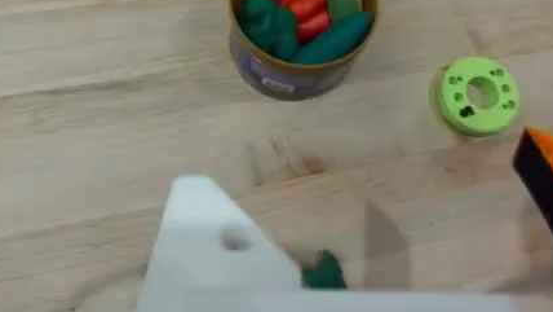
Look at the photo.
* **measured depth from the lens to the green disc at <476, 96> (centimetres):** 52.9
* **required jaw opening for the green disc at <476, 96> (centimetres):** 8.7
